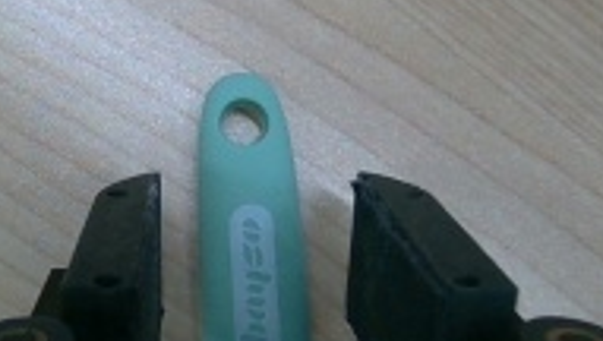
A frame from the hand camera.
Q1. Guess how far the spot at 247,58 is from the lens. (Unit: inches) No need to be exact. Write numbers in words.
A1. Five inches

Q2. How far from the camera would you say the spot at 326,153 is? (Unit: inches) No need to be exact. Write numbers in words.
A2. Five inches

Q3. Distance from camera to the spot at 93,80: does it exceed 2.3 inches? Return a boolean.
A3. True

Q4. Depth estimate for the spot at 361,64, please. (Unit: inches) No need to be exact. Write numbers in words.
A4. Five inches

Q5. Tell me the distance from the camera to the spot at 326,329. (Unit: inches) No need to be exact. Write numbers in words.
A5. Five inches

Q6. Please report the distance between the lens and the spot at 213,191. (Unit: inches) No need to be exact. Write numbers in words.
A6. Five inches

